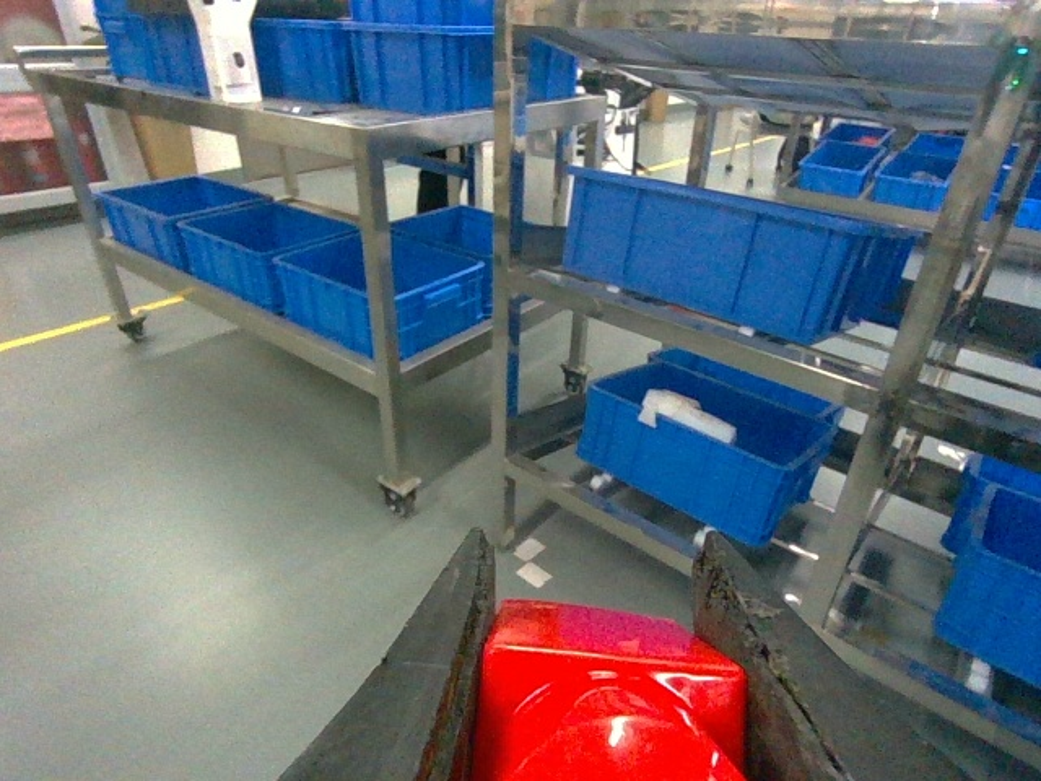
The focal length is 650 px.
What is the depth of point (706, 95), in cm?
136.9
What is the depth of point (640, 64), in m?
1.151
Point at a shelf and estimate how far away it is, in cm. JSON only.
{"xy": [501, 244], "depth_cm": 114.9}
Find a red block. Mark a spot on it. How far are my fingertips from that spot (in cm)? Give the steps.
Where the fingertips would meet: pixel (586, 554), depth ≈ 10.1 cm
Red block: pixel (610, 692), depth ≈ 7.4 cm
Forward = object depth − fingertip depth = 7.4 − 10.1 = -2.7 cm
Right of the fingertips ≈ 0.0 cm
Down from the fingertips ≈ 1.0 cm
Total distance = √(forward² + right² + down²) = √((-2.7)² + 0.0² + 1.0²) = 2.9 cm
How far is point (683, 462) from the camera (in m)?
1.216
